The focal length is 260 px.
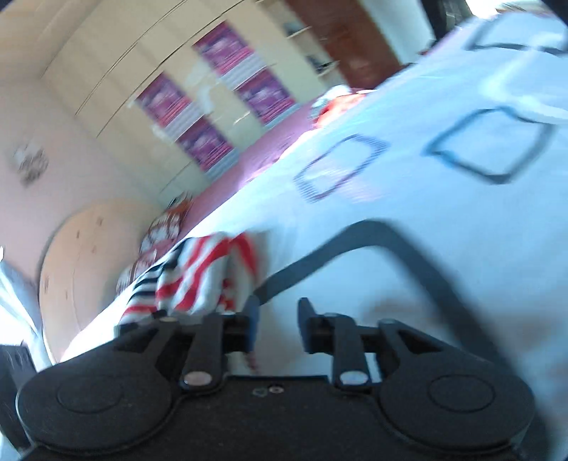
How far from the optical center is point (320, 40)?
234.9 cm

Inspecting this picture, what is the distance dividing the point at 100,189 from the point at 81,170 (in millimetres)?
264

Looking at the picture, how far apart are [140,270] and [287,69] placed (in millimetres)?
2166

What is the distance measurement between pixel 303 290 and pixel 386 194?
0.11 metres

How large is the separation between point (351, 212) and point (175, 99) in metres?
2.54

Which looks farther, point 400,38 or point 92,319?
point 400,38

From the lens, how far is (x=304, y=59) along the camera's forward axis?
2.11m

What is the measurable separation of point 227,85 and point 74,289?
6.932 feet

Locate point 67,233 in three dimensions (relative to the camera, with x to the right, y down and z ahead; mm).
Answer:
(-1389, -70, 1327)

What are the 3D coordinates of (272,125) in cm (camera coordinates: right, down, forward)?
(-7.2, -116.1, 242.1)

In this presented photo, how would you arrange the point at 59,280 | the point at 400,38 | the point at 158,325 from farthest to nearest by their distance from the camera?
1. the point at 400,38
2. the point at 59,280
3. the point at 158,325

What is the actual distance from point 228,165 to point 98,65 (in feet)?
5.95

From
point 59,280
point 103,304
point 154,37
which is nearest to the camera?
point 59,280

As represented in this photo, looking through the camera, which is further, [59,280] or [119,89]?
[119,89]

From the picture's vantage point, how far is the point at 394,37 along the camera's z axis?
7.390 ft

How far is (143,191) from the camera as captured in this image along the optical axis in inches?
97.08

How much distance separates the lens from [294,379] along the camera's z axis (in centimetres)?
6.1

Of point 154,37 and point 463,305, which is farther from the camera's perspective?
point 154,37

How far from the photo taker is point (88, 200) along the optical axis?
1707mm

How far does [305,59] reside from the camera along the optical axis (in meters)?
2.11

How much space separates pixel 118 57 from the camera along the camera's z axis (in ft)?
5.61

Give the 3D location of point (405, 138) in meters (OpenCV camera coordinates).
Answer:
(0.131, -0.110, 0.238)

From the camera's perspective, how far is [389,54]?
247.5 centimetres
